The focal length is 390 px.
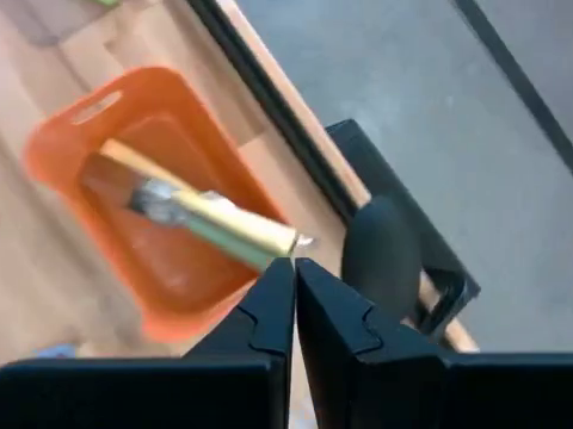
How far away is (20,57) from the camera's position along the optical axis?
0.36 meters

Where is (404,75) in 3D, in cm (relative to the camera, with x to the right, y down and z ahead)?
(41.7, -49.6, 141.3)

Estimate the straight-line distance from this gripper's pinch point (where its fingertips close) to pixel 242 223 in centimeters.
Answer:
20.0

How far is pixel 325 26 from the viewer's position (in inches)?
53.90

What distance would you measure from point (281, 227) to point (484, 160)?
1.36m

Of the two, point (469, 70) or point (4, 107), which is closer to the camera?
point (4, 107)

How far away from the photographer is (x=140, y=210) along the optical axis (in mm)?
344

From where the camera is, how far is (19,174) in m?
0.36

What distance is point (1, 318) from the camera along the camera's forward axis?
0.34 m

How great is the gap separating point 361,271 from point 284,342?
0.790 ft

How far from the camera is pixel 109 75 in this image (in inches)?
14.97

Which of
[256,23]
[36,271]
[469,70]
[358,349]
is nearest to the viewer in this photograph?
[358,349]

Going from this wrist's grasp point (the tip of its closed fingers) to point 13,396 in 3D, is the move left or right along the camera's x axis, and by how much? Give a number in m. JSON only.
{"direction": "left", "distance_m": 0.029}

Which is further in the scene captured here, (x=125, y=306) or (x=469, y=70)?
(x=469, y=70)

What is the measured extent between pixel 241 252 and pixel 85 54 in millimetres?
260

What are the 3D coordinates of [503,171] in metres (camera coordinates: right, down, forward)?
(0.785, -0.159, 1.458)

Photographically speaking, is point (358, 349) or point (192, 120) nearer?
point (358, 349)

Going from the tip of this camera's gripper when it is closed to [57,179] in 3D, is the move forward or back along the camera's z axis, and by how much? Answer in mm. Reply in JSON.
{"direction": "forward", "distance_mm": 208}

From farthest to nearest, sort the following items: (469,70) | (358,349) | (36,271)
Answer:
(469,70), (36,271), (358,349)

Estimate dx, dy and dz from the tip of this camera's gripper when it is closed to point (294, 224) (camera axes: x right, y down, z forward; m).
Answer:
(0.003, -0.008, 0.296)

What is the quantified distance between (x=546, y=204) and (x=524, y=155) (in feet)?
0.64

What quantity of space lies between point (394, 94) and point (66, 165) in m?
1.28

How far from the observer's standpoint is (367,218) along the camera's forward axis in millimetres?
301

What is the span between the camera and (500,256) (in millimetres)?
1424

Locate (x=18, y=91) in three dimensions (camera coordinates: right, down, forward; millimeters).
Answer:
(-261, -120, 362)

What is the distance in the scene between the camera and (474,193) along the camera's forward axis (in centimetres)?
142.6

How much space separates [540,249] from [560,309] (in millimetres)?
225
